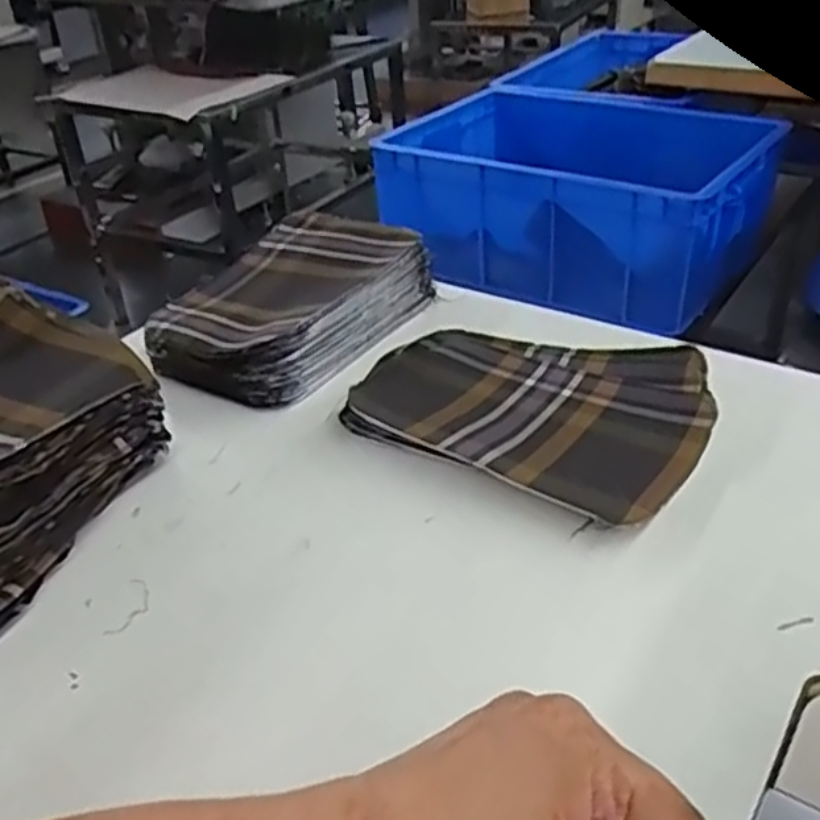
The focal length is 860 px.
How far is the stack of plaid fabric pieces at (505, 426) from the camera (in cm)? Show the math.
Edge pixels: (339, 415), (709, 441)
Actual size ≈ 22.9 cm
Apparent size = sqrt((709 - 339)^2 + (441 - 415)^2) = 371 px
Distance = focal length * actual size / apparent size = 860 * 22.9 / 371 = 53.1 cm
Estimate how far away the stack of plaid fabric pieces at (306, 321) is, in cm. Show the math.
Edge pixels: (185, 384), (403, 228)
Actual size ≈ 20.1 cm
Apparent size = sqrt((403 - 185)^2 + (384 - 228)^2) = 268 px
Distance = focal length * actual size / apparent size = 860 * 20.1 / 268 = 64.5 cm
